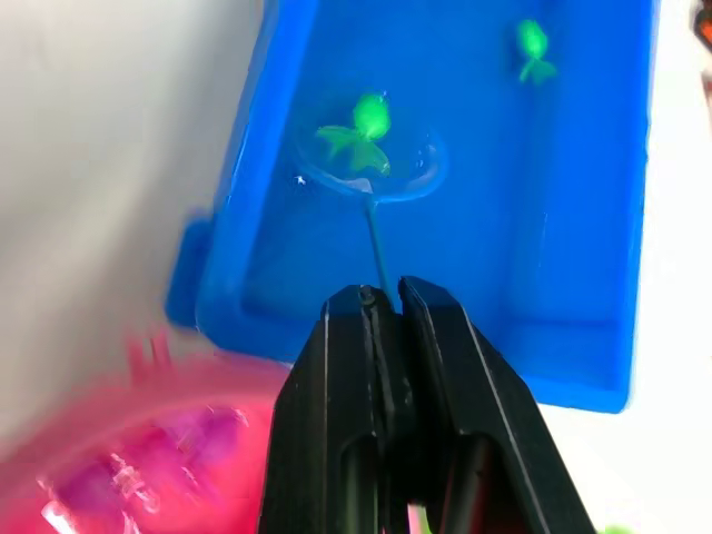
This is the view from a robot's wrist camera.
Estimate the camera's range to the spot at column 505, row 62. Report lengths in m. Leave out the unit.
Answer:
0.250
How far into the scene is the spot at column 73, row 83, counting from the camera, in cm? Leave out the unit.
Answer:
17.2
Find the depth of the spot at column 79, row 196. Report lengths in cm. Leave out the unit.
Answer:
17.1
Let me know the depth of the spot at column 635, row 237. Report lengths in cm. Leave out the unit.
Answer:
19.5
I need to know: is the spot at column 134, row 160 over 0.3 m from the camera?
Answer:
nope
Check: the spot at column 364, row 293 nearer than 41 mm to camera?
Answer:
nope
